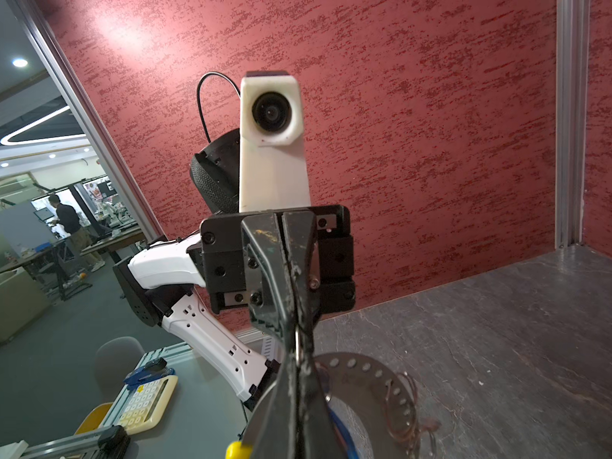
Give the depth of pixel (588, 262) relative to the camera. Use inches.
24.4 in
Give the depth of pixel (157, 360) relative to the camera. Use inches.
29.2 in
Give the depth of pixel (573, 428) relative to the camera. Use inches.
15.6 in
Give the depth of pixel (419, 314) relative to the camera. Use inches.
25.6 in
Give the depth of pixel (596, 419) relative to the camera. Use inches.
15.6 in
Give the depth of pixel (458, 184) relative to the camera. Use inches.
26.1 in
